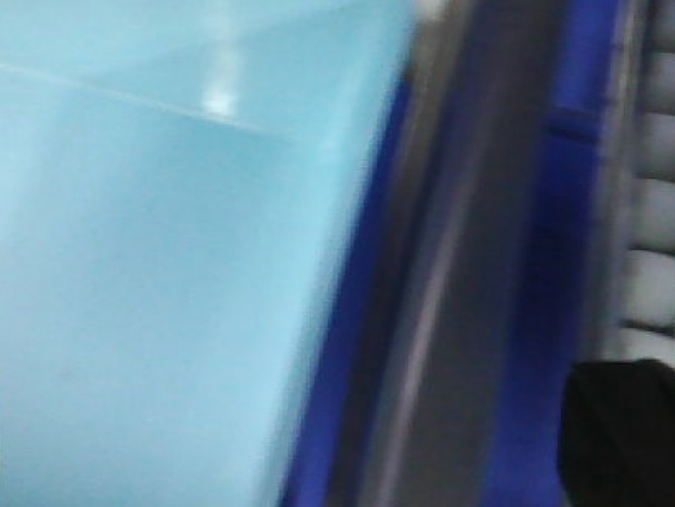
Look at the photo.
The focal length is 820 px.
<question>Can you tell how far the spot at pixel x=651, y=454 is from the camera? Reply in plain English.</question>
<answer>The range from the camera to the spot at pixel x=651, y=454 is 97 millimeters.</answer>
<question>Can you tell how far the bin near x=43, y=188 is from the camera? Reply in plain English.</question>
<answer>The range from the camera to the bin near x=43, y=188 is 328 millimeters.</answer>
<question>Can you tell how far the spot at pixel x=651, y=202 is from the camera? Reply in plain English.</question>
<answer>The range from the camera to the spot at pixel x=651, y=202 is 369 millimeters.</answer>
